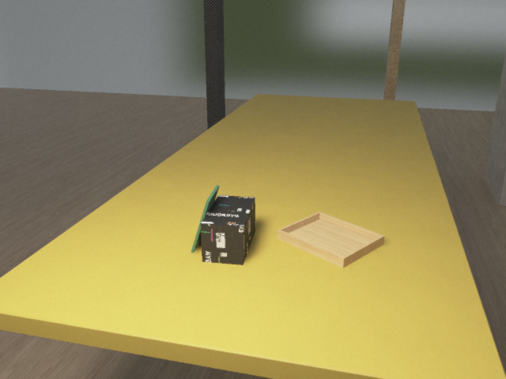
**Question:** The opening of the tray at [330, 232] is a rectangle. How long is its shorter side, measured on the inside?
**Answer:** 0.102 meters

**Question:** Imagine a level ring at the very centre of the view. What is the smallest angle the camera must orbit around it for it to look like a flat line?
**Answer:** 21 degrees

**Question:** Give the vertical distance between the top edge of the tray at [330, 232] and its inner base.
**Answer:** 0.012 meters

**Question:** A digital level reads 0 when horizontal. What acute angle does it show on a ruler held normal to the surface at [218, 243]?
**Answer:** 0 degrees

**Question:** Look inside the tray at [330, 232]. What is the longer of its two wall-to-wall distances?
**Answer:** 0.126 meters

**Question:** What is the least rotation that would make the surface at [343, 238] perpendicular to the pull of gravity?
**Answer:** 0 degrees

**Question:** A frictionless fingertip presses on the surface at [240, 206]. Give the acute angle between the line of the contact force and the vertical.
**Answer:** 0 degrees

